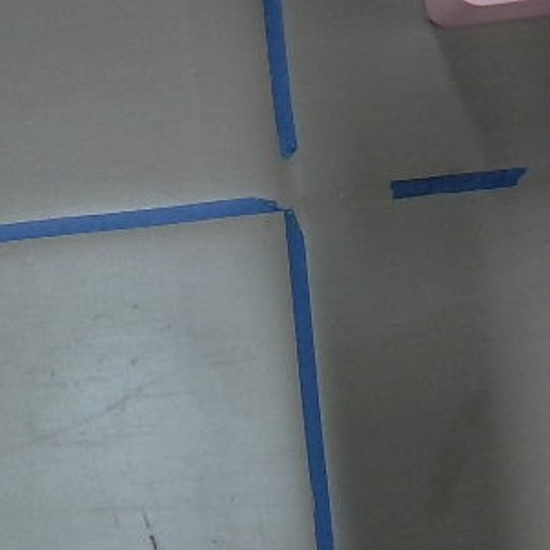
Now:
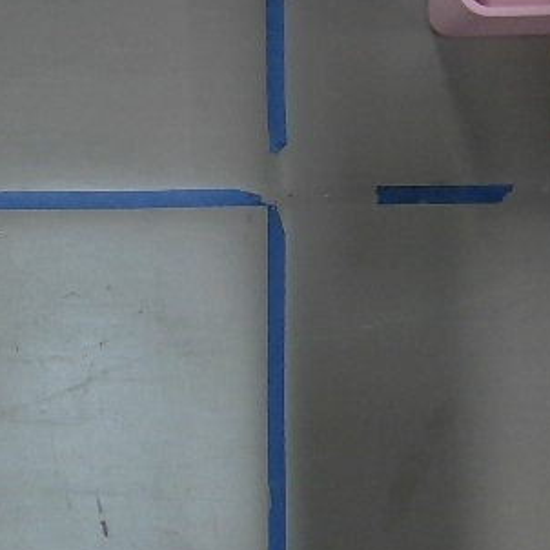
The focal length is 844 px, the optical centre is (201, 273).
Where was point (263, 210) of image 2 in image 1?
[280, 215]
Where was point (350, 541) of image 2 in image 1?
[397, 536]
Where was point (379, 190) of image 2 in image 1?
[393, 185]
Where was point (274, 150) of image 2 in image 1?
[285, 155]
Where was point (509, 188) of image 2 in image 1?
[522, 171]
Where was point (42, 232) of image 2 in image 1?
[66, 257]
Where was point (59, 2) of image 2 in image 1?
[62, 32]
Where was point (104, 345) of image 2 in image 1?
[137, 362]
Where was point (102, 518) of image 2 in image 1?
[150, 532]
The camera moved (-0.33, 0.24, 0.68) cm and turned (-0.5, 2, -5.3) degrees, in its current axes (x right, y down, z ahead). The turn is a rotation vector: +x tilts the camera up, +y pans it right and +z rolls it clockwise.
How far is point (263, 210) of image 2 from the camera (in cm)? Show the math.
In image 1: (280, 215)
Lens distortion: small
With the camera's turn undone = (280, 215) rotated by (0.5, -2, 5.3) degrees = (256, 214)
Disparity in x = 256 - 263 = -7 px, too small to triangulate
Depth by eye ~ 47.6 cm
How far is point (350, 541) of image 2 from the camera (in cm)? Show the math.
In image 1: (397, 536)
Lens distortion: small
With the camera's turn undone = (397, 536) rotated by (0.5, -2, 5.3) degrees = (341, 542)
Disparity in x = 341 - 350 = -9 px, too small to triangulate
Depth by eye ~ 49.3 cm
